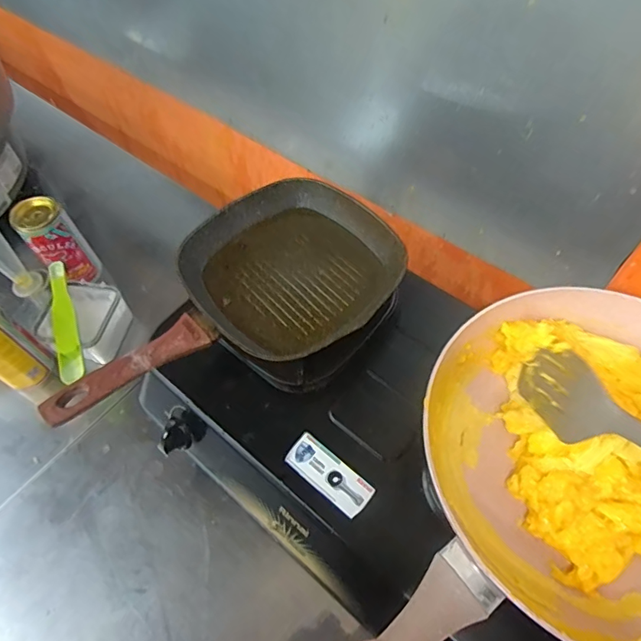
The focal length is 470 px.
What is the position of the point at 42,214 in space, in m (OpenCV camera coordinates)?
(-0.412, -0.157, 0.689)

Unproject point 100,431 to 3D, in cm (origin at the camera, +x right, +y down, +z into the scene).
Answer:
(-30.3, 15.3, 64.2)

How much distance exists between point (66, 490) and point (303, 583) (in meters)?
0.328

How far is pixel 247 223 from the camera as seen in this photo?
626 millimetres

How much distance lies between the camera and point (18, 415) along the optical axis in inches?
27.33

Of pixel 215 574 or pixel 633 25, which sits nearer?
pixel 633 25

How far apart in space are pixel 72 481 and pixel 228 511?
21.4cm

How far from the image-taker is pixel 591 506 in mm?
412

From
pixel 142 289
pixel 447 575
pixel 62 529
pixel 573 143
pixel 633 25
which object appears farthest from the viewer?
pixel 142 289

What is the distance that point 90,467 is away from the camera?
616 millimetres

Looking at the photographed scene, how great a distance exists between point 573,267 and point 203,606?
2.027 ft

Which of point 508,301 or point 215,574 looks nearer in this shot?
point 508,301

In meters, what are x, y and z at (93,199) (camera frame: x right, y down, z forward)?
(-0.420, -0.224, 0.864)

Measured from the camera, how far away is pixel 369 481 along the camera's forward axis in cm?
49.8

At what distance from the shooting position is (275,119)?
891mm

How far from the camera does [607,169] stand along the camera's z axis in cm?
50.9

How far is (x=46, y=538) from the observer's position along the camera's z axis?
57.7 centimetres

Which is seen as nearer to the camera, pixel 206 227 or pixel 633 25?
pixel 633 25

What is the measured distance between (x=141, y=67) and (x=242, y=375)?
1401 millimetres

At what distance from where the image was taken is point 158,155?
1222mm

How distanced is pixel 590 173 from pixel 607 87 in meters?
0.093

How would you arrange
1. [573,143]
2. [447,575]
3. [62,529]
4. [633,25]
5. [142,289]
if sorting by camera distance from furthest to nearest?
[142,289], [62,529], [573,143], [633,25], [447,575]

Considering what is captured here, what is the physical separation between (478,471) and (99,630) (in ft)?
1.491
